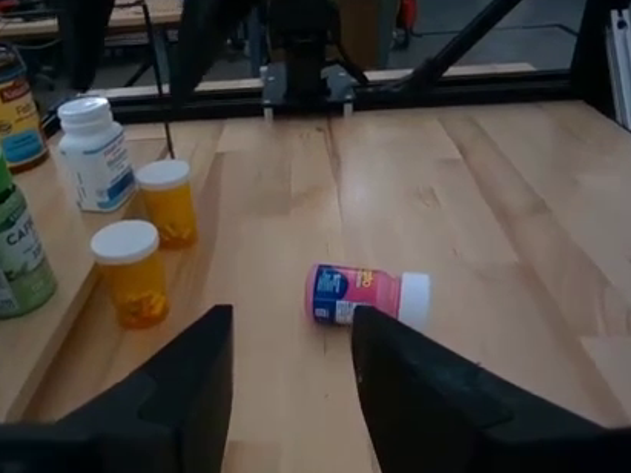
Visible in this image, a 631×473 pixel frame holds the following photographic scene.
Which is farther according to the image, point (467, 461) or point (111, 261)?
point (111, 261)

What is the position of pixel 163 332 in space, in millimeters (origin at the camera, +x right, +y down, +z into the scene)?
(-105, 66, 333)

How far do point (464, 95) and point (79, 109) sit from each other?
50.9 cm

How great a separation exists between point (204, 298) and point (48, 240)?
128mm

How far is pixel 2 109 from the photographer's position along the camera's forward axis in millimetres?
420

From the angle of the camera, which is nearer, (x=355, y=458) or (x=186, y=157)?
(x=355, y=458)

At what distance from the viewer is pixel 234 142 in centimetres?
61.7

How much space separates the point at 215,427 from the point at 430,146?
541 millimetres

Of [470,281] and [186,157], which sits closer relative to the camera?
[470,281]

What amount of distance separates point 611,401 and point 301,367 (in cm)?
17.2

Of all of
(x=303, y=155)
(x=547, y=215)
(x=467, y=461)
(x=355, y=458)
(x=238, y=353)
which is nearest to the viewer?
(x=467, y=461)

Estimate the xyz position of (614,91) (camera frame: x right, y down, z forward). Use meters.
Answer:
(0.355, -0.173, 0.641)

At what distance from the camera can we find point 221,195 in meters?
0.499

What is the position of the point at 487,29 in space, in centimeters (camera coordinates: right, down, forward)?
(21.0, -25.5, 64.7)

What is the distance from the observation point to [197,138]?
2.051 feet

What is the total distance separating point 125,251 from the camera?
12.00 inches

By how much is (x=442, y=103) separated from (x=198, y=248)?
16.76 inches

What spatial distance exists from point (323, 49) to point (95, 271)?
451 millimetres

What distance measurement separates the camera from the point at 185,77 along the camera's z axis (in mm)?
224

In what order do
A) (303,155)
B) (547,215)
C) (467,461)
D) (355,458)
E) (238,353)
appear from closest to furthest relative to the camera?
(467,461) < (355,458) < (238,353) < (547,215) < (303,155)

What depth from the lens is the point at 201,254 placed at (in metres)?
0.412

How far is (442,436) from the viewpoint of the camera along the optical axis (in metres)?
0.069

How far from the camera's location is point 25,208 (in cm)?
27.3
